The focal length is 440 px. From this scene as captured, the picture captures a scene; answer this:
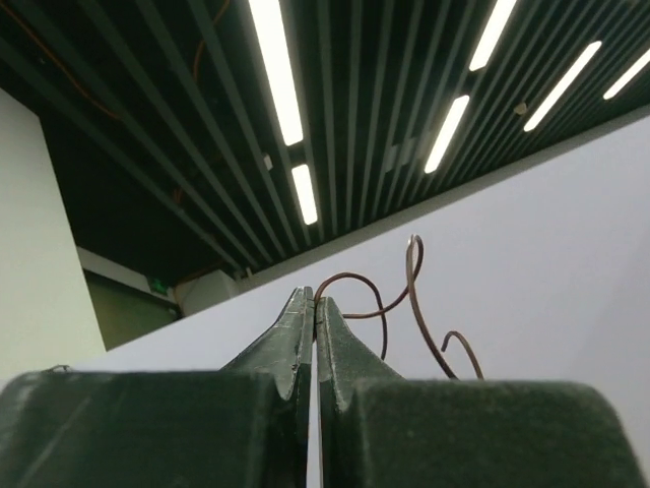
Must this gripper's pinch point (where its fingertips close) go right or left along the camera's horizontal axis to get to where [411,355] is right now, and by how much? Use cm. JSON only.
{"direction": "right", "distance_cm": 13.3}

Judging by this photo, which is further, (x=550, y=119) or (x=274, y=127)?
(x=550, y=119)

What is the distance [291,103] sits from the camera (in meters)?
2.105

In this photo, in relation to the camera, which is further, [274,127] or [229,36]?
[274,127]

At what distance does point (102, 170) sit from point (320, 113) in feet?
3.724

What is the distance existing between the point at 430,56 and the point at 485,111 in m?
0.923

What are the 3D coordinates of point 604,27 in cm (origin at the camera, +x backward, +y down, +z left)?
(-260.3, -127.7, -165.5)

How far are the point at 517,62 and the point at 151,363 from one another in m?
2.704

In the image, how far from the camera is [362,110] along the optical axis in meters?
2.484

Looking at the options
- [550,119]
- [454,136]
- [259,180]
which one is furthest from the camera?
[550,119]

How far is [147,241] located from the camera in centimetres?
288.1

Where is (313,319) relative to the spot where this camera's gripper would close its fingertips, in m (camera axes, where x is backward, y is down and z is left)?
(0.029, 0.001, 0.000)

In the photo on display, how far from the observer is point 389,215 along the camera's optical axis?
409.2 centimetres

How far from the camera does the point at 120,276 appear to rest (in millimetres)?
2911

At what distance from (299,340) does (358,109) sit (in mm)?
2492

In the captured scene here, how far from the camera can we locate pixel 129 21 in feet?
4.749

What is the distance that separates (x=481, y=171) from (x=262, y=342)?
4.180 metres

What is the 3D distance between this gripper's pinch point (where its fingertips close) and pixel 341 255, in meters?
0.549

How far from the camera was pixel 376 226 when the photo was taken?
13.465ft

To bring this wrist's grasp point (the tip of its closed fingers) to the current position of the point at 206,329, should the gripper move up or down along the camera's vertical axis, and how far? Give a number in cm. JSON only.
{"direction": "down", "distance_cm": 11.1}

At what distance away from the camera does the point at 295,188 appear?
9.648 ft

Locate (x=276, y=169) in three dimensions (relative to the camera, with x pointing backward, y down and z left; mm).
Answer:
(-2693, -457, 297)

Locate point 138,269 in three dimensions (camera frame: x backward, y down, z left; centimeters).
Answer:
(-320.9, 19.2, 137.8)

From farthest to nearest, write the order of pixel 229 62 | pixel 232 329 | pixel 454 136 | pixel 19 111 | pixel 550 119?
pixel 550 119
pixel 454 136
pixel 229 62
pixel 19 111
pixel 232 329

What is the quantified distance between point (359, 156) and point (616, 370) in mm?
2419

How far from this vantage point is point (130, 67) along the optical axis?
1.531 m
